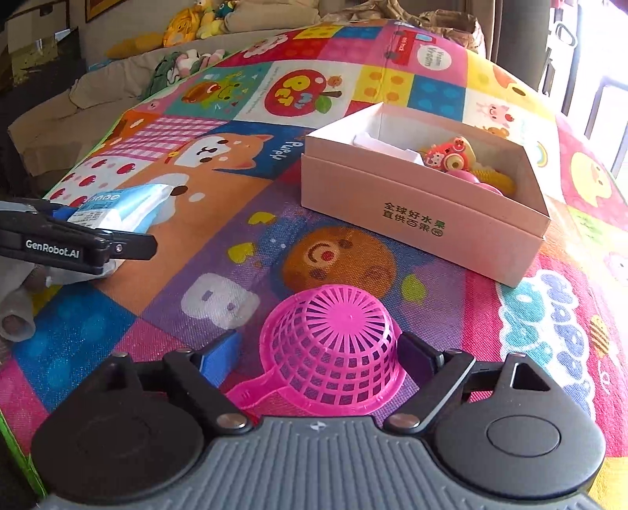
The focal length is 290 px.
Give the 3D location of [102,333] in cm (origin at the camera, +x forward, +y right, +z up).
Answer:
(15.5, -14.5, -4.6)

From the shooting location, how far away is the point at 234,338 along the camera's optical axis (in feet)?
0.405

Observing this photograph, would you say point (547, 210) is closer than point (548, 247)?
Yes

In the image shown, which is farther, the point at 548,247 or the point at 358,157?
the point at 548,247

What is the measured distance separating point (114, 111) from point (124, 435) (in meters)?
1.699

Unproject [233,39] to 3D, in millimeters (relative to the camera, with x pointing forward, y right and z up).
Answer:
(1008, -388, 1039)

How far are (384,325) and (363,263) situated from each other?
0.096 meters

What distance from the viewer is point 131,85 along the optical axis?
1261 mm

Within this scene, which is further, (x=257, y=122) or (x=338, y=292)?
(x=257, y=122)

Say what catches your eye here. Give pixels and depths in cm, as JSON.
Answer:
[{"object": "open pink cardboard box", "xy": [424, 220], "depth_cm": 20.6}, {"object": "upturned pink plastic basket", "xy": [333, 349], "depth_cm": 11.5}, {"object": "cartoon-printed play mat", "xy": [393, 78], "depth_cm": 45.0}]

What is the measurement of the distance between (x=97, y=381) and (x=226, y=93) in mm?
623

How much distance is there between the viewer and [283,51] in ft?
1.718

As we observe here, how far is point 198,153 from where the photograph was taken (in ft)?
1.190

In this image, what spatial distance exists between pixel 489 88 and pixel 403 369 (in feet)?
1.834

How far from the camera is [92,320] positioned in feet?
0.528

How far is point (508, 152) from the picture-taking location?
0.282 m

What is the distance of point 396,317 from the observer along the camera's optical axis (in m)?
0.180

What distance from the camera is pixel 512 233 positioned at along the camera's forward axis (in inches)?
6.83
